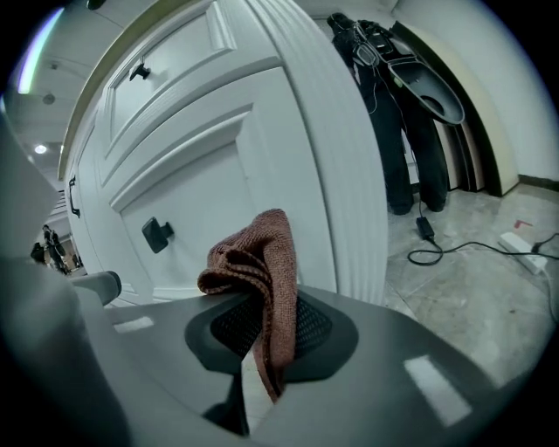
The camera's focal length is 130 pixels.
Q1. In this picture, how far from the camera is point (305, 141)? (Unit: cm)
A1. 8.1 cm

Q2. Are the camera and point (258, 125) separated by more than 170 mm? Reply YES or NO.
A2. NO

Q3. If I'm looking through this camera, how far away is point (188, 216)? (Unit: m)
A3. 0.106 m

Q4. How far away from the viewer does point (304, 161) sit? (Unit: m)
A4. 0.085 m

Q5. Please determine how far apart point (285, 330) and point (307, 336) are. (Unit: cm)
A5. 1.5 cm

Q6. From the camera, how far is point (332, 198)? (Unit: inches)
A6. 3.6 in

